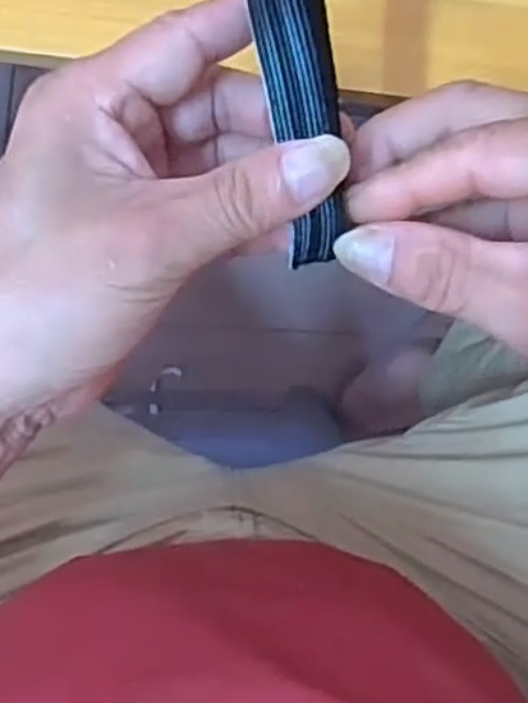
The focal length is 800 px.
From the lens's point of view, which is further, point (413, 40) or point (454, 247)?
point (413, 40)

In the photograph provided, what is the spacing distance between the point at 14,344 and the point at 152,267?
0.04 m

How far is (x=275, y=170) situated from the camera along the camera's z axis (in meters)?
0.22

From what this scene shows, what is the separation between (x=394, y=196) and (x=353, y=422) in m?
0.54

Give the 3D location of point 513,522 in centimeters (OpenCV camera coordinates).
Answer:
(13.3, 9.1, 43.0)

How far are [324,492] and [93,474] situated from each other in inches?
4.84

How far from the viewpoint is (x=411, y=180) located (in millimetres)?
221

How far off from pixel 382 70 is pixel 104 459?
0.24 metres

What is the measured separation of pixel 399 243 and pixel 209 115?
0.252ft

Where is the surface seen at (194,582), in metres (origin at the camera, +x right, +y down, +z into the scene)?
(-0.026, 0.087, 0.313)

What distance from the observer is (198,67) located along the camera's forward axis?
0.754 feet

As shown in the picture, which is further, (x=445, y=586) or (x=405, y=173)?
(x=445, y=586)

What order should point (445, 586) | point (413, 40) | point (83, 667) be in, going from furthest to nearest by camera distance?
point (445, 586) → point (413, 40) → point (83, 667)

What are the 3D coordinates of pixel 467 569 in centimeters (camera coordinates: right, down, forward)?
(10.6, 11.3, 42.2)

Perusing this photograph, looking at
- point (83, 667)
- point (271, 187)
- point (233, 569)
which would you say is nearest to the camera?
point (271, 187)

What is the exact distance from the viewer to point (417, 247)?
0.22m

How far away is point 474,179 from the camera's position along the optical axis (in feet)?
0.70

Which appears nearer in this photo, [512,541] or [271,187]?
[271,187]

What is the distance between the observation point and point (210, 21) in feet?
0.74

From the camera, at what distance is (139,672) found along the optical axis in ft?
0.90

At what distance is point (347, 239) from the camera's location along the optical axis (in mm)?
230

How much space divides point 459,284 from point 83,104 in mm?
115

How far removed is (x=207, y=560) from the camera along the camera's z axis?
32.8 cm
